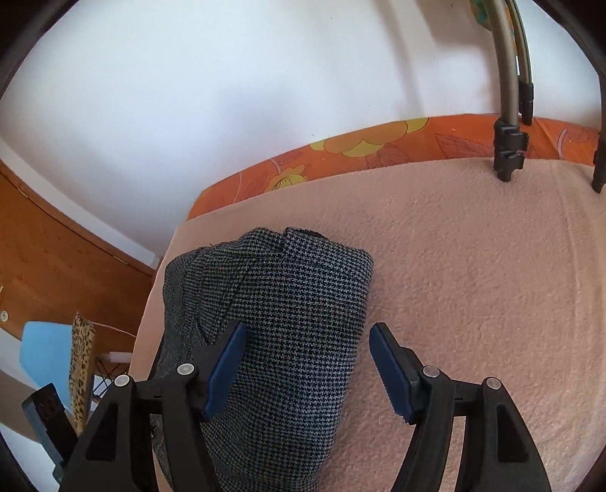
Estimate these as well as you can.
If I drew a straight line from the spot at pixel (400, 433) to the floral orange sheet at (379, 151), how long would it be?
22.8 centimetres.
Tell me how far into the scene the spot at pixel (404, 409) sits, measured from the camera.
6.2 centimetres.
